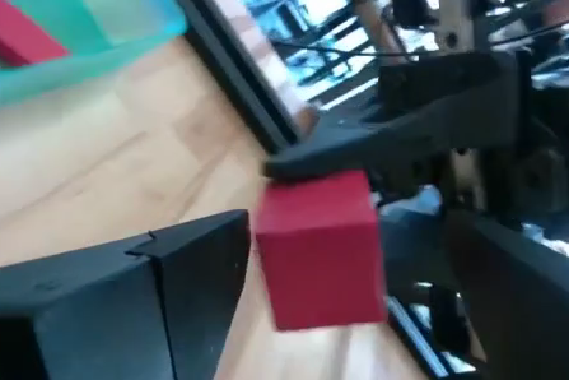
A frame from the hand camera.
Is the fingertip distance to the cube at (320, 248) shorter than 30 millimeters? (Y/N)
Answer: Y
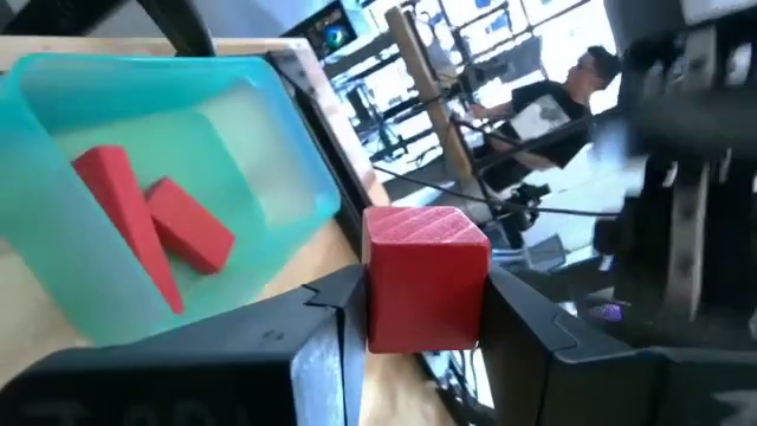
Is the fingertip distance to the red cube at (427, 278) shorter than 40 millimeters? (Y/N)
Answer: Y
